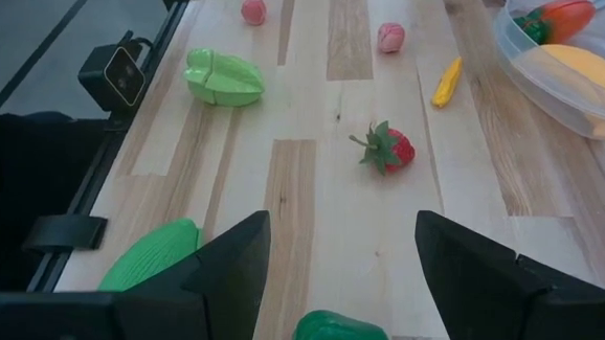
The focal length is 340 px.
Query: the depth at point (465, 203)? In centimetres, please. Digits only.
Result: 24.3
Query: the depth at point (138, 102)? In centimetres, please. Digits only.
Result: 33.5
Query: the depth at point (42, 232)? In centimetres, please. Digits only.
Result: 25.9
